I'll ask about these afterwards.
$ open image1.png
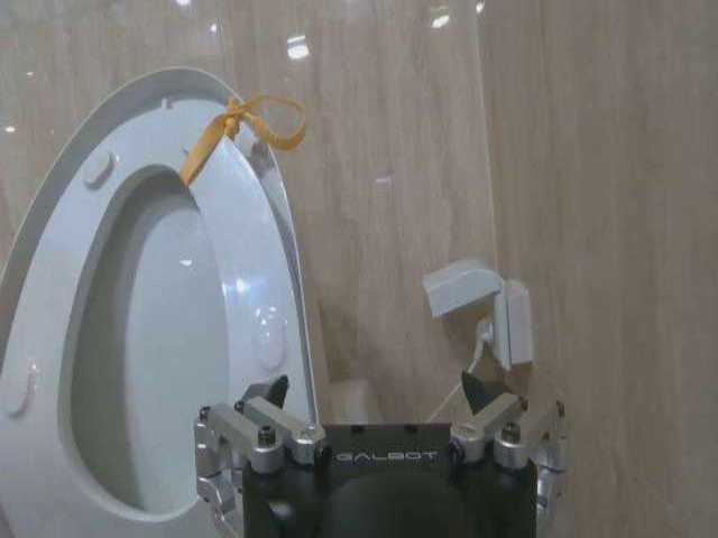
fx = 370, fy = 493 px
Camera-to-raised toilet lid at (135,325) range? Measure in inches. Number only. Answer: 18.1
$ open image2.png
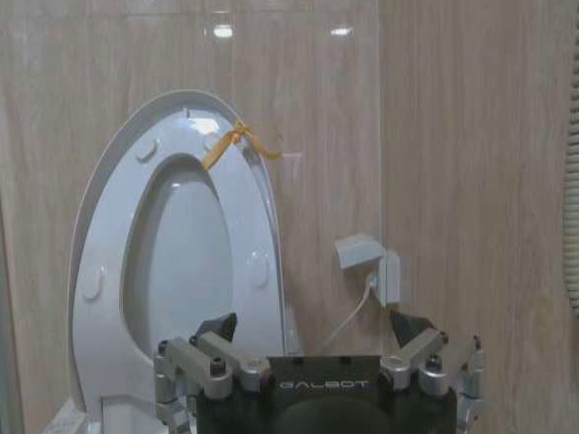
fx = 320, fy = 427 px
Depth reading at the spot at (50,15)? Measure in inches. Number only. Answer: 35.2
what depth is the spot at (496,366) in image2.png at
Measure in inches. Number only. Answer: 17.3
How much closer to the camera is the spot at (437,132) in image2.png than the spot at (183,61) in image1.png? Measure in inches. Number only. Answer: 4.4
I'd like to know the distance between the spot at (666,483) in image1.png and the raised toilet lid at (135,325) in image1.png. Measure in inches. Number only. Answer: 22.7
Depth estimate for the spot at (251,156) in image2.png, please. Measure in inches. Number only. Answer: 24.4
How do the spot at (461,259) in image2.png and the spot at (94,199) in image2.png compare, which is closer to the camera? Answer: spot at (461,259) in image2.png
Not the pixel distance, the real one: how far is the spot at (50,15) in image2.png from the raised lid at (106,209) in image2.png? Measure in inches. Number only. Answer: 22.9
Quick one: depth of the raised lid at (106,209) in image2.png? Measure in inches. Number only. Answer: 23.7
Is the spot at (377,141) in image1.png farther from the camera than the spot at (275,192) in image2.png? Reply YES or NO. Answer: NO.
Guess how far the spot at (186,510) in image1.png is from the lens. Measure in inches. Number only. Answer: 15.2
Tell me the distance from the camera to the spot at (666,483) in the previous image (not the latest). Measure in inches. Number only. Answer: 12.1
